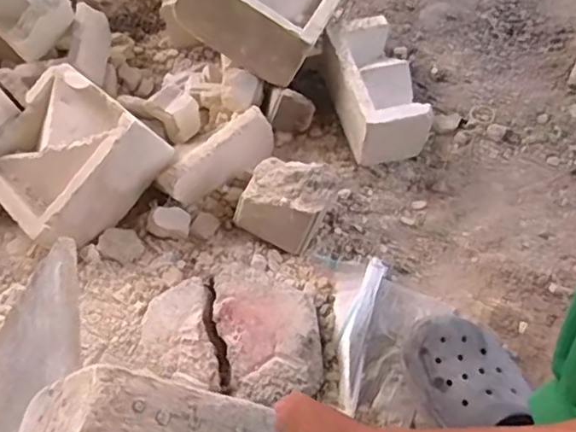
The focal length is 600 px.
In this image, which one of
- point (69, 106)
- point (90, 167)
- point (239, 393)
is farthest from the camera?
point (69, 106)

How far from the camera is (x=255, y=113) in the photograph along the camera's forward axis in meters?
0.831

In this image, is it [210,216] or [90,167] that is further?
[210,216]

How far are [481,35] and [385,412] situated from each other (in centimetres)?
65.8

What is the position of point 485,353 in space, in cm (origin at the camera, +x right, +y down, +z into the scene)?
(21.8, 15.1, 66.6)

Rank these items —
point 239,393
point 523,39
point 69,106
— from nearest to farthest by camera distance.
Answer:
point 239,393 < point 69,106 < point 523,39

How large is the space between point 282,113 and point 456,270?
0.330 m

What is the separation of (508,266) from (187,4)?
565 millimetres

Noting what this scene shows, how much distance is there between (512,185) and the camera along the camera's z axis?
849 mm

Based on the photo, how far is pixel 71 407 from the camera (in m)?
0.360

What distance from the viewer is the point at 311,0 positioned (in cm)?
91.7

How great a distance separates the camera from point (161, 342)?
27.63 inches

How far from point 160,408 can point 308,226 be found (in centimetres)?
42.4

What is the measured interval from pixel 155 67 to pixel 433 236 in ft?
1.773

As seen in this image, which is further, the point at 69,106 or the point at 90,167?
the point at 69,106

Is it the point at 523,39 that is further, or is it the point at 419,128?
the point at 523,39

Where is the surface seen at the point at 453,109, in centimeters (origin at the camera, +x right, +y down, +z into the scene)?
(25.4, -16.3, 91.7)

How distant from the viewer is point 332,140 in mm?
918

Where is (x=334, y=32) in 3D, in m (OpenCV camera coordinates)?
(0.068, -0.270, 0.879)

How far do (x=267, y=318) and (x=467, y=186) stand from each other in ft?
1.165

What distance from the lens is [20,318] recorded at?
587 mm

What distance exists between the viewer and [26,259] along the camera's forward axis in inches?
31.43

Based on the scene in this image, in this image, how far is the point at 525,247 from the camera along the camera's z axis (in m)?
0.801
